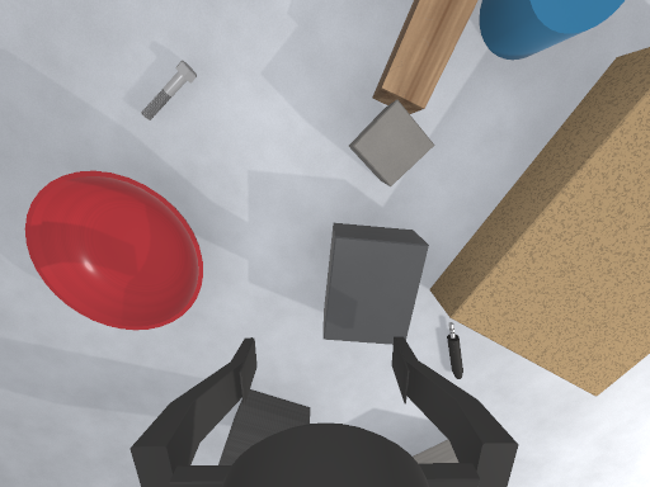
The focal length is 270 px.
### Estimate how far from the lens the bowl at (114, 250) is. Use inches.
Approx. 7.4 in.

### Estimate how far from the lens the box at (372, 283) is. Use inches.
Approx. 6.6 in.

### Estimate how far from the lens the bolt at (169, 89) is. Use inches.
Approx. 6.0 in.

